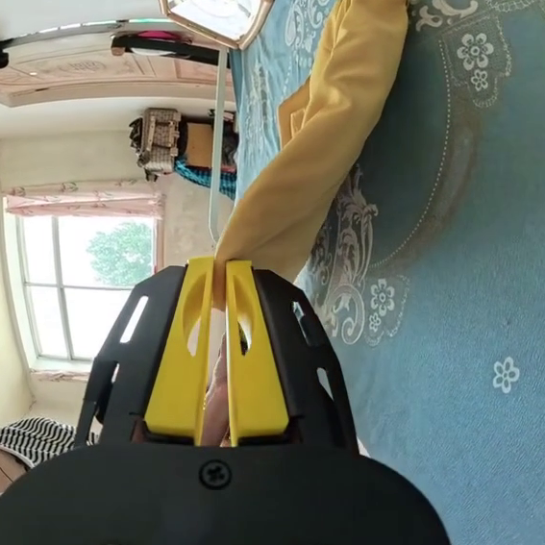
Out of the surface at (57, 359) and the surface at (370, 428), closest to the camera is the surface at (370, 428).
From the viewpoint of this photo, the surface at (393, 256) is 34.5 cm away.
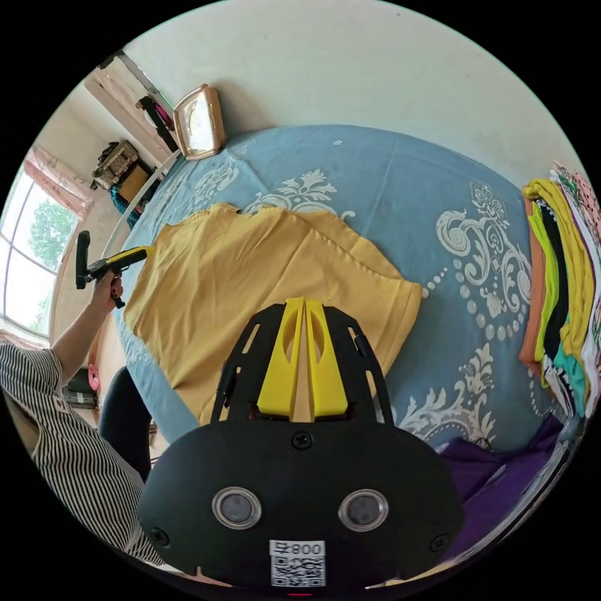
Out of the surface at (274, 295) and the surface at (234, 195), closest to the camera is the surface at (274, 295).
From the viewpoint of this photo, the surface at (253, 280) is 34.4 cm away.
